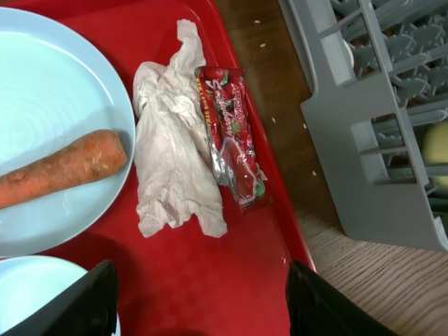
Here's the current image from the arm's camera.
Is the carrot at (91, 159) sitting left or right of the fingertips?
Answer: Left
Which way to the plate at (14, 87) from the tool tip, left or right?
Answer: Left
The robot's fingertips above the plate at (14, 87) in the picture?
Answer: No
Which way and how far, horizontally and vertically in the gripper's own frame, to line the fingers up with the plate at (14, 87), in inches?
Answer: Left: 5.9 in and up: 1.0 in
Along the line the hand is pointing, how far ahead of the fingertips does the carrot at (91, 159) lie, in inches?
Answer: 5.1 in
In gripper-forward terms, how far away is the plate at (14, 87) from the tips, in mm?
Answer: 170 mm
